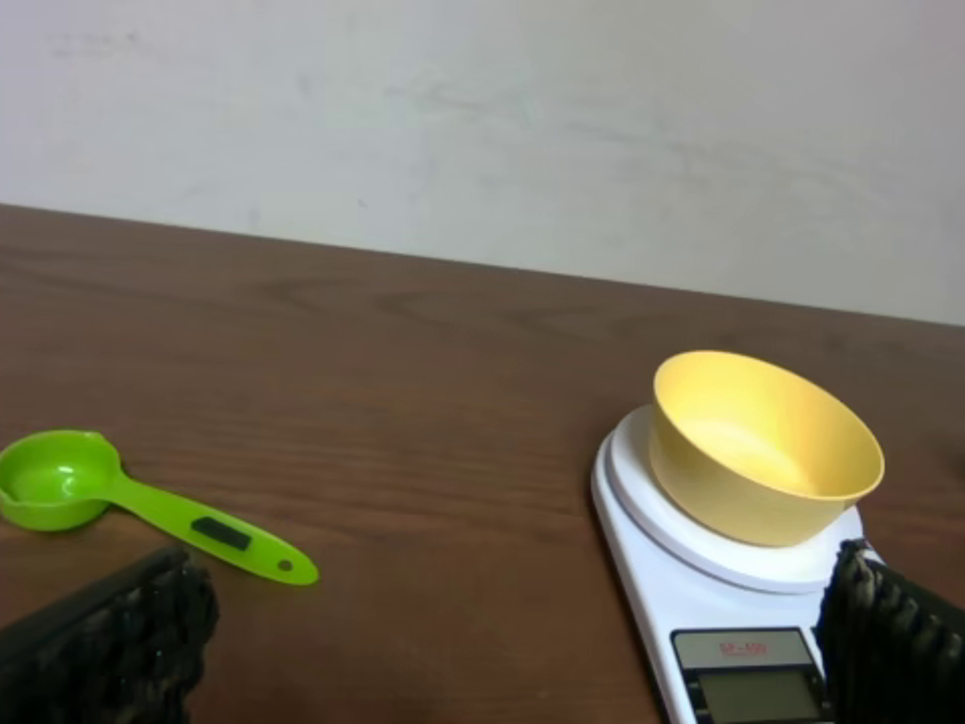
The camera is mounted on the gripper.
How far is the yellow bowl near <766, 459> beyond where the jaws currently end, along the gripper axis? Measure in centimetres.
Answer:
23.6 cm.
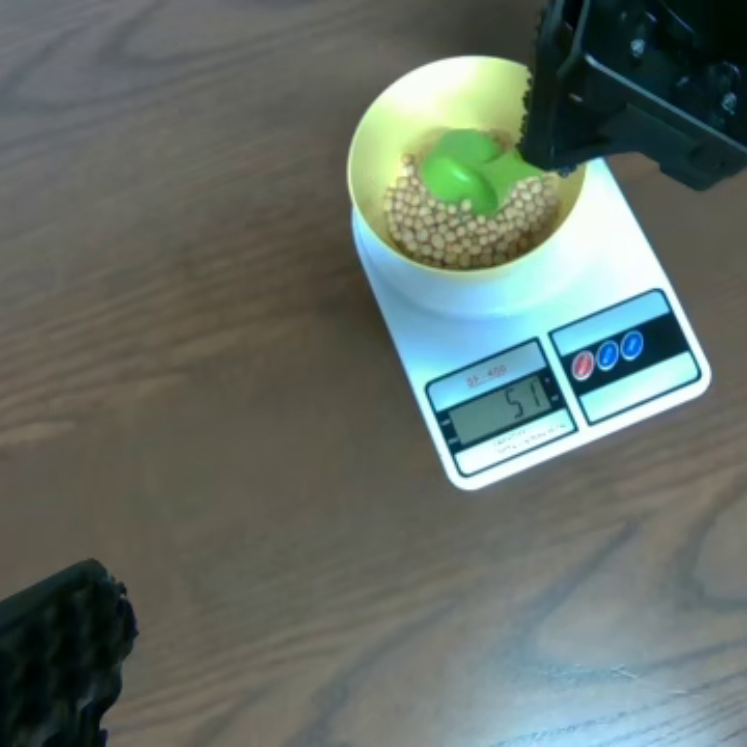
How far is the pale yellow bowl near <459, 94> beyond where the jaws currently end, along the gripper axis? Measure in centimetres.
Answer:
31.6 cm.
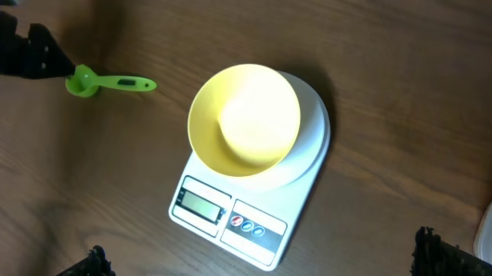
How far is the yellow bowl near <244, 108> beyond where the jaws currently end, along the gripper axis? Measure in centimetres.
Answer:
27.1 cm.
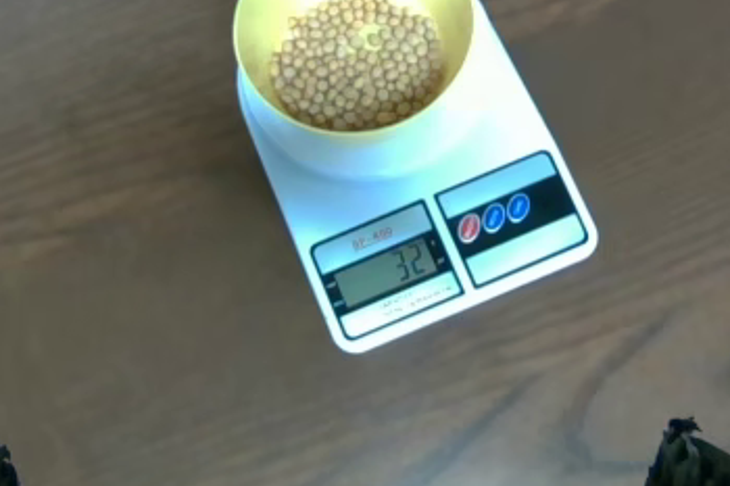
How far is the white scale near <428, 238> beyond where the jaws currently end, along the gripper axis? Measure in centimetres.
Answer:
25.5 cm.
